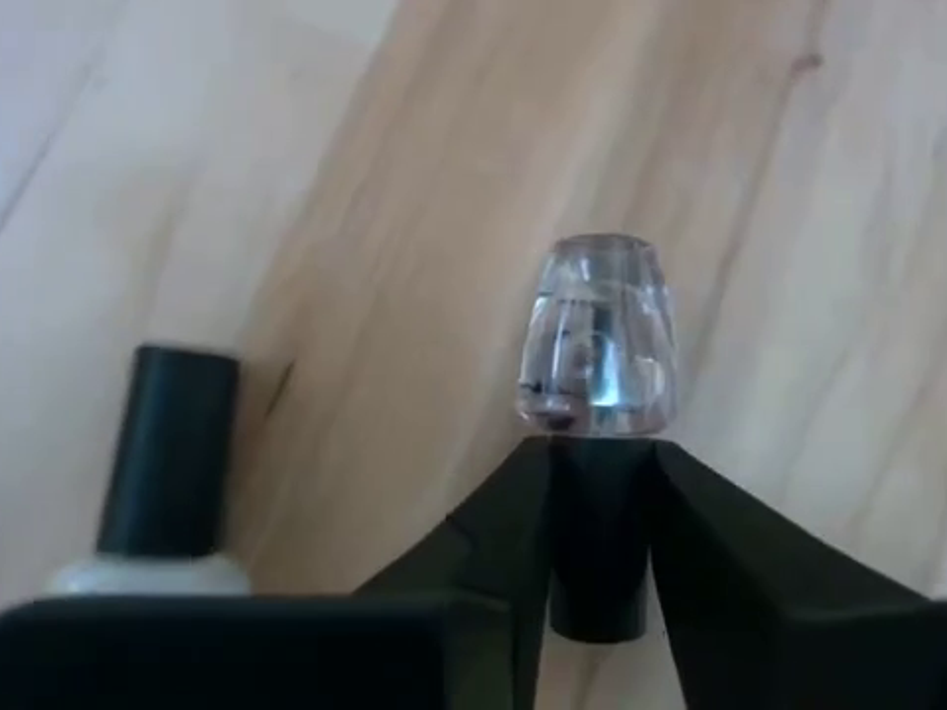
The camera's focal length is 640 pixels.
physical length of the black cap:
2.9 cm
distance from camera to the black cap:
8.9 cm
